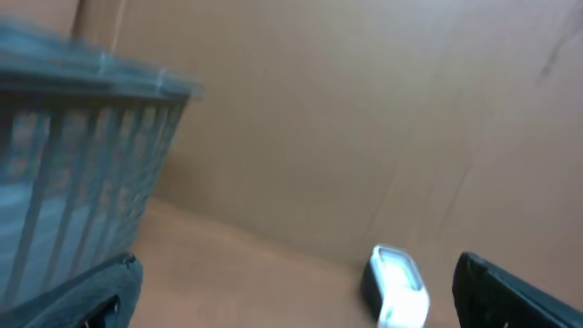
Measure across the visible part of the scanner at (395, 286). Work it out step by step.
Actual size: about 11.6 cm
Edges: (360, 286), (424, 286)
Size in the image = 424 - 360 = 64 px
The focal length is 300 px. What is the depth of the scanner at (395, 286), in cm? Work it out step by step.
Depth = focal length * actual size / size in the image = 300 * 11.6 / 64 = 54.4 cm
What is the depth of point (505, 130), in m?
0.584
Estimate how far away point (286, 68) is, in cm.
59.3
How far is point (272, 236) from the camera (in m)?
0.658
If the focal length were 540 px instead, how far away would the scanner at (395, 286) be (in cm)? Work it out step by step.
Depth = focal length * actual size / size in the image = 540 * 11.6 / 64 = 97.9 cm
